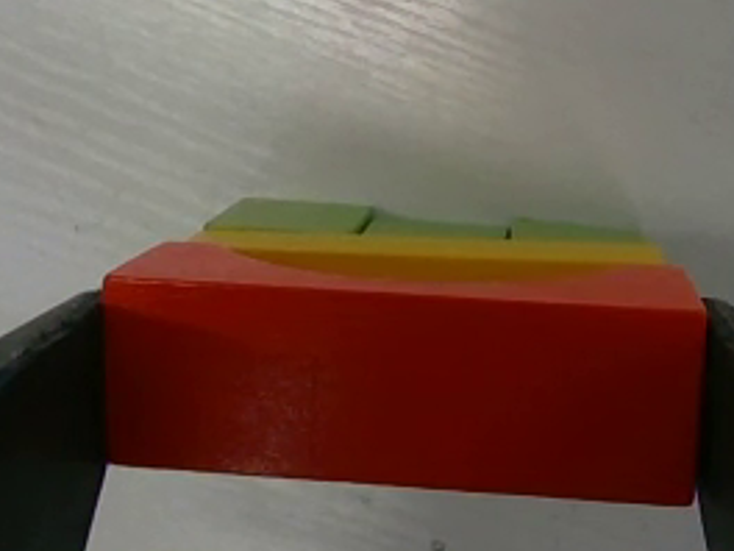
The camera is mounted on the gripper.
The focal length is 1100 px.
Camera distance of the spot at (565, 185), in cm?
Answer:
19.8 cm
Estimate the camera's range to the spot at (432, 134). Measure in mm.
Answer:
199 mm
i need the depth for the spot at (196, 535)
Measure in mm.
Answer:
226 mm
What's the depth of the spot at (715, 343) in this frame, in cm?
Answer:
13.1 cm
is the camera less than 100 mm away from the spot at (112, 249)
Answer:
nope
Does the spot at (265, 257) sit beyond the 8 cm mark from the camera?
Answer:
yep
